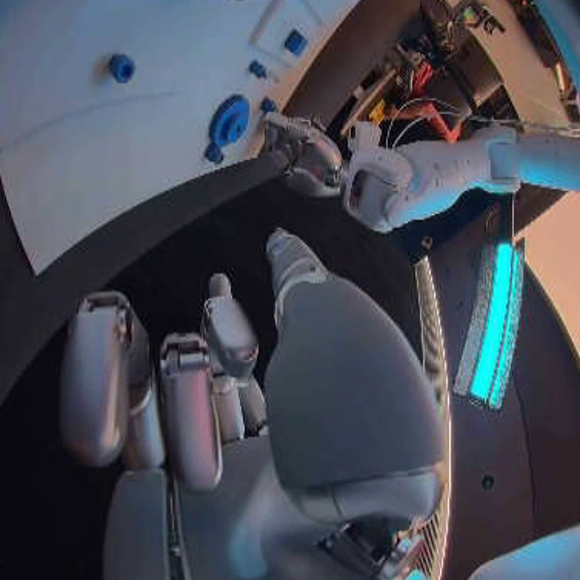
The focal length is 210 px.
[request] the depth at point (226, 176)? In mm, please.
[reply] Maybe 363 millimeters.
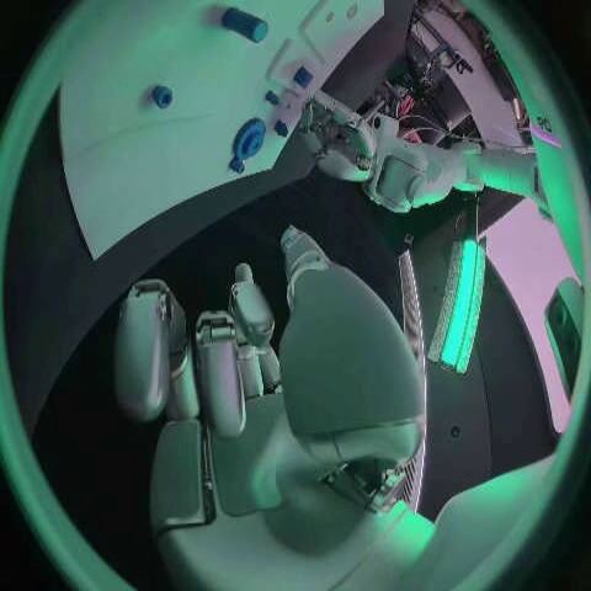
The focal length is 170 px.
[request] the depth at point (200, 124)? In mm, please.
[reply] Maybe 130 millimeters.
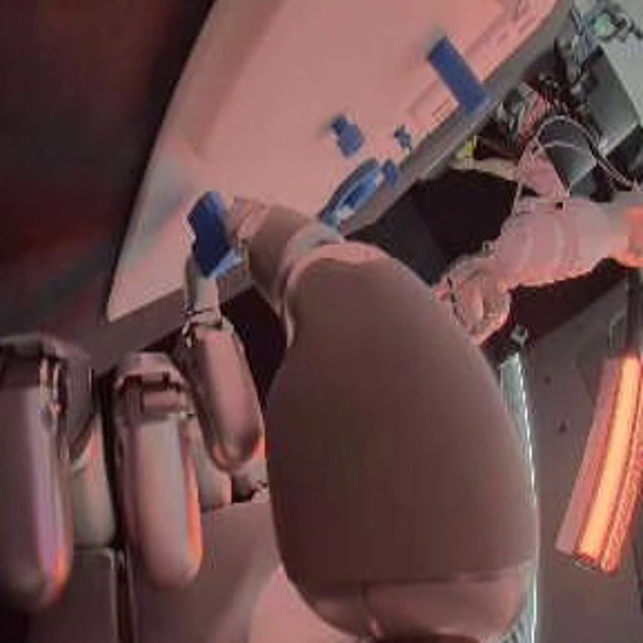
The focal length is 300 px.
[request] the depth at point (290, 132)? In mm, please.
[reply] Maybe 119 millimeters.
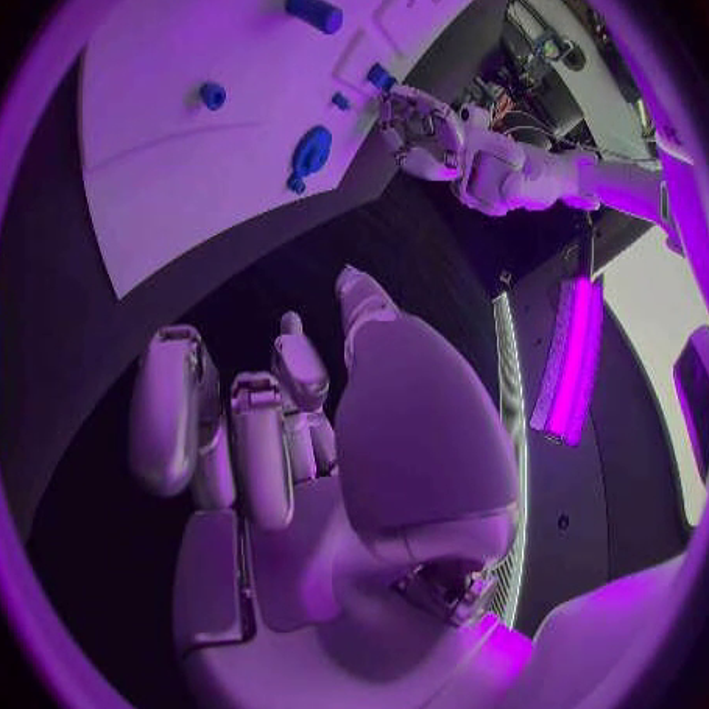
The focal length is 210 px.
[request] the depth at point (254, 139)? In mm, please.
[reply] Maybe 140 millimeters.
